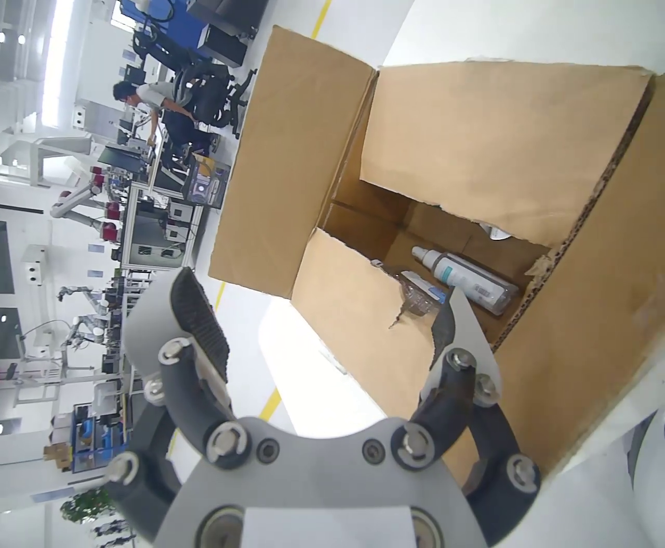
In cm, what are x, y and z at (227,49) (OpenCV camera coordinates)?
(-111.2, -260.3, 268.0)

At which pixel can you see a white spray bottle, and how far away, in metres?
(468, 281), 0.302 metres

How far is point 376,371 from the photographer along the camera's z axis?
242 millimetres

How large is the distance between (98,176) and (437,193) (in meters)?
4.012

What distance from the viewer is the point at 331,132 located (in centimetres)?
28.6

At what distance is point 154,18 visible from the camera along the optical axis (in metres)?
2.543

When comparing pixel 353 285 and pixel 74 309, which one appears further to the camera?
pixel 74 309

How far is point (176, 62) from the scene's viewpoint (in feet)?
6.931

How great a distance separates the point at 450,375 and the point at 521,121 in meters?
0.194

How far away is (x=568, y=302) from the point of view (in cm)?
13.9

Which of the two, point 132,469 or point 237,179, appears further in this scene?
point 237,179

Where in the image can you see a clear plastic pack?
[416,297]

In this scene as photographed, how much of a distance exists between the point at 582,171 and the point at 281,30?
0.293 metres

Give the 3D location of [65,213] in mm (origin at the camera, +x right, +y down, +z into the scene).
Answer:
(-3090, -760, 2745)

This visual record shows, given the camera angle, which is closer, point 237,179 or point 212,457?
point 212,457

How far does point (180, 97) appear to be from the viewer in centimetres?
219.1

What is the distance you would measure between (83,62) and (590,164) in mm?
7144

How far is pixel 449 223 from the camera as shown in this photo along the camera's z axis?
35.6cm

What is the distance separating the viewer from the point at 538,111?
0.515 ft
